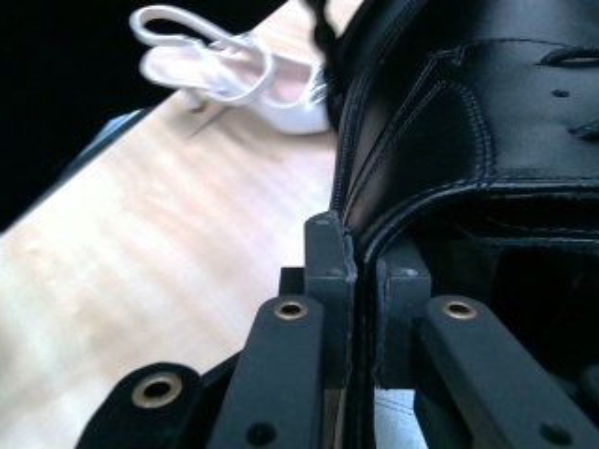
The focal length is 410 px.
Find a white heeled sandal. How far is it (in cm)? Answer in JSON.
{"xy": [261, 79], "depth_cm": 34.6}
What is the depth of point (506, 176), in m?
0.09
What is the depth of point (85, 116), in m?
1.18
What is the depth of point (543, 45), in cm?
12.8
